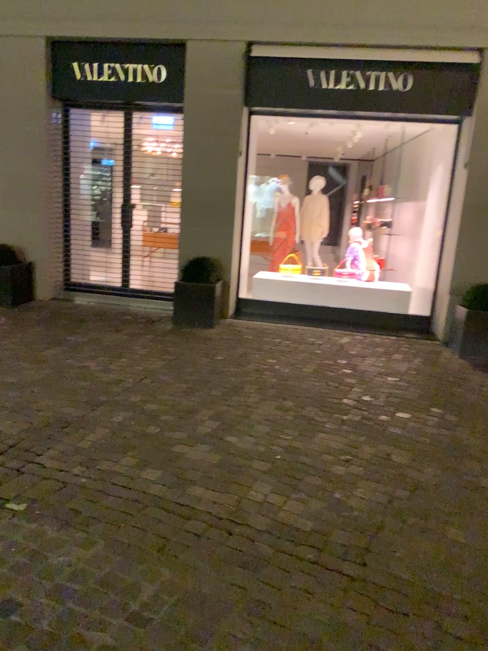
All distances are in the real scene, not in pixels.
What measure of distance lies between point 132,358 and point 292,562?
9.28 ft

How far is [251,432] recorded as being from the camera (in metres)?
3.41

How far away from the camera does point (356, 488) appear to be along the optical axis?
2.83 metres

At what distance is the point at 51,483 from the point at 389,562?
5.35ft

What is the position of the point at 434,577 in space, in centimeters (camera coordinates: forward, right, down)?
(217, 77, 104)

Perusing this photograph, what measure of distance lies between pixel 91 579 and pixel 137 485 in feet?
2.39

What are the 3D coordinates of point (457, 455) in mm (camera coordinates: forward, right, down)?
(3252, 1291, 823)

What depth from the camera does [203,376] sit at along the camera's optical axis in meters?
4.37

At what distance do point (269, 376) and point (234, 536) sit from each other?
86.1 inches

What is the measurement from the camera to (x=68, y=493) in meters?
2.60

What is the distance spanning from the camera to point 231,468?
2957 mm

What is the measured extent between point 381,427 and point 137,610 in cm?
219

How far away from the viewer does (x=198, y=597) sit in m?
1.94

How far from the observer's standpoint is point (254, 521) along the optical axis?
2.48 metres

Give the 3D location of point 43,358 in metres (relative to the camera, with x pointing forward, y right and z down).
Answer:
(4.56, -1.69, 0.34)

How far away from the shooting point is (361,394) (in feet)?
13.8

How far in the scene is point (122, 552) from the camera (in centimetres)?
218

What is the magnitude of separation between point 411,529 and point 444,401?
1.82m
